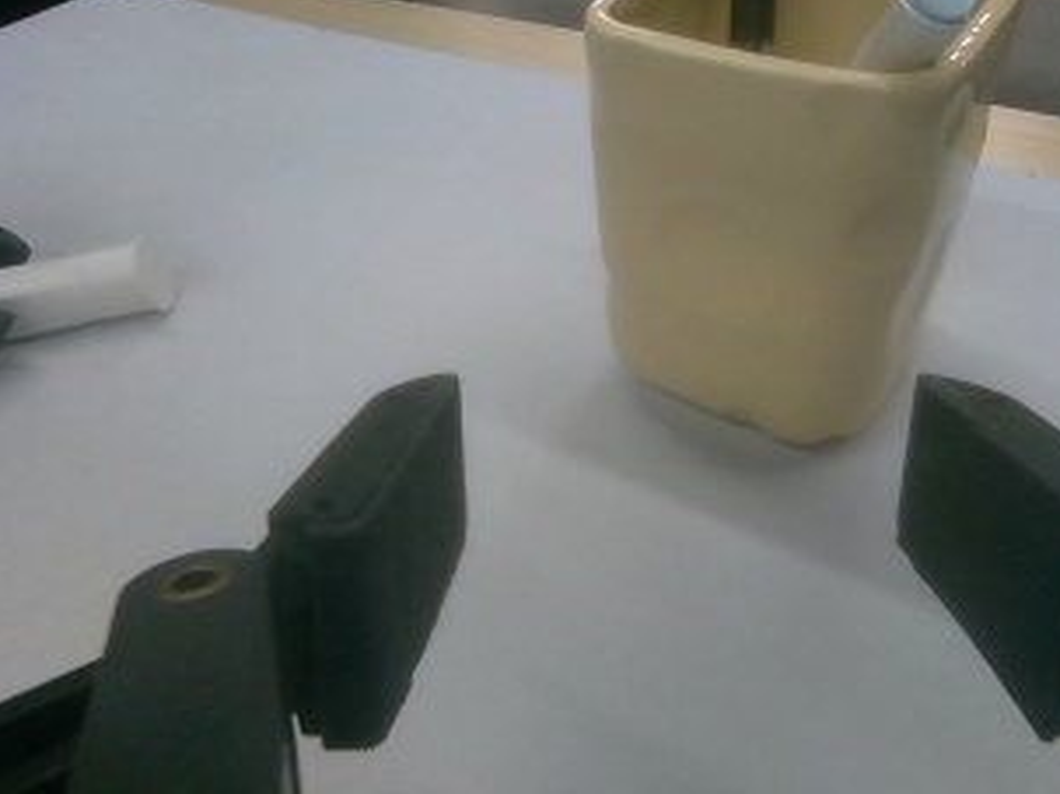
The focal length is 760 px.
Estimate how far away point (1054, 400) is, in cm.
23.1
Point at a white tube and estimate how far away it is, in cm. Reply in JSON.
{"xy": [85, 288], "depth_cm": 26.2}
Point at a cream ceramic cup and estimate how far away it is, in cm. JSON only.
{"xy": [785, 162], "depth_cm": 15.3}
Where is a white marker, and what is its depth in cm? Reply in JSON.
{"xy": [925, 15], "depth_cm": 12.9}
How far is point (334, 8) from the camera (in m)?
0.53
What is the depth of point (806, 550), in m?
0.20
